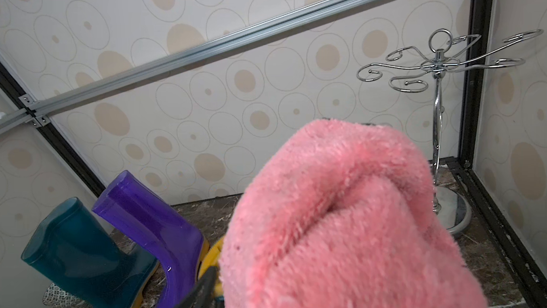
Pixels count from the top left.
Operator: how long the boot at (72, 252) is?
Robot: Approx. 264 millimetres.
